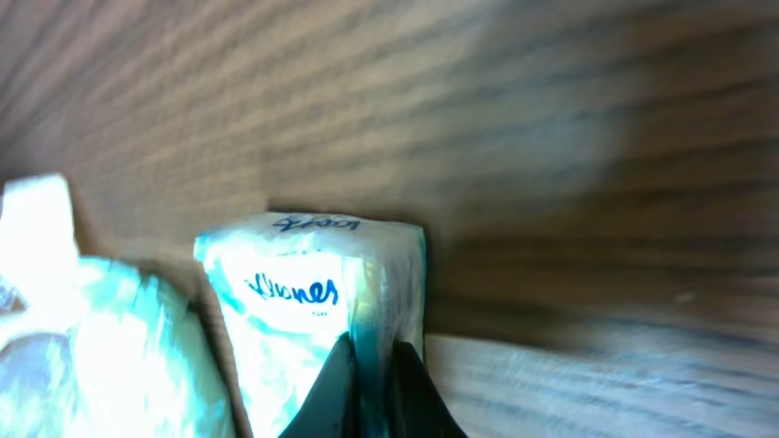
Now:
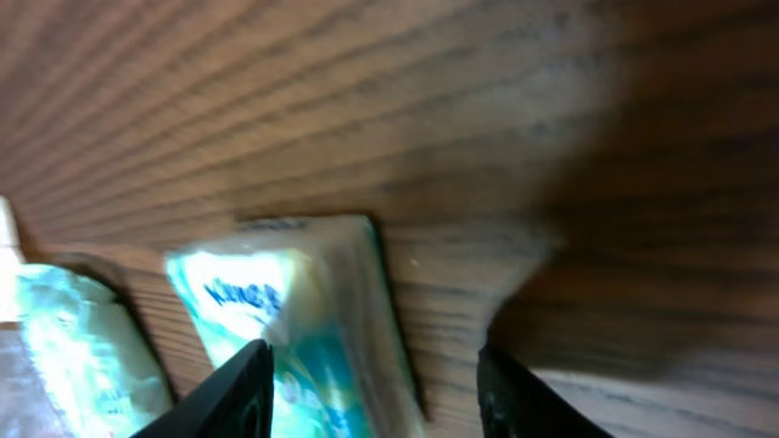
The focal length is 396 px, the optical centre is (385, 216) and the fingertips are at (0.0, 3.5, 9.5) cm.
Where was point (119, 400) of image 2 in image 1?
[183, 429]
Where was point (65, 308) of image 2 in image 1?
[130, 311]
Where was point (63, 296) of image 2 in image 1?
[128, 297]
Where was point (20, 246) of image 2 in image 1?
[75, 235]
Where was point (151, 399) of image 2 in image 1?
[217, 428]
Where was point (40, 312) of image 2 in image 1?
[101, 314]
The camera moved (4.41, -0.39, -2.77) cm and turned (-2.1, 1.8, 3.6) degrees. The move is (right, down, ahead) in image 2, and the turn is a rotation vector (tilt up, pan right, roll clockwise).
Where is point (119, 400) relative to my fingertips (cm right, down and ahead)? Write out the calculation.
In image 1: (183, 429)
Lens distortion: small
Without the rotation = (183, 429) rotated by (2.1, -1.8, -3.6) degrees = (185, 426)
Shift in x = 185 - 119 = 66 px
Pixels from centre = 185 - 385 = -200 px
Depth = (focal length * move right - pixels from centre * move ahead) / shift = (396 * 4.41 - (-200) * (-2.77)) / 66 = (1746.36 - 554) / 66 = 1192.36 / 66 = 18.1 cm
Right of the camera ~ -12.3 cm
Down from the camera ~ 8.6 cm
From the fingertips = (right, down, depth) - fingertips = (-12.3, 8.6, 18.1) - (0.0, 3.5, 9.5) = (-12.3, 5.1, 8.6) cm
Between the fingers? no
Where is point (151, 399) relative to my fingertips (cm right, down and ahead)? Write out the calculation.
In image 1: (217, 428)
Lens distortion: small
Without the rotation = (217, 428) rotated by (2.1, -1.8, -3.6) degrees = (219, 423)
Shift in x = 219 - 151 = 68 px
Pixels from centre = 219 - 385 = -166 px
Depth = (focal length * move right - pixels from centre * move ahead) / shift = (396 * 4.41 - (-166) * (-2.77)) / 68 = (1746.36 - 459.82) / 68 = 1286.54 / 68 = 18.9 cm
Right of the camera ~ -11.3 cm
Down from the camera ~ 8.9 cm
From the fingertips = (right, down, depth) - fingertips = (-11.3, 8.9, 18.9) - (0.0, 3.5, 9.5) = (-11.3, 5.4, 9.4) cm
Between the fingers? no
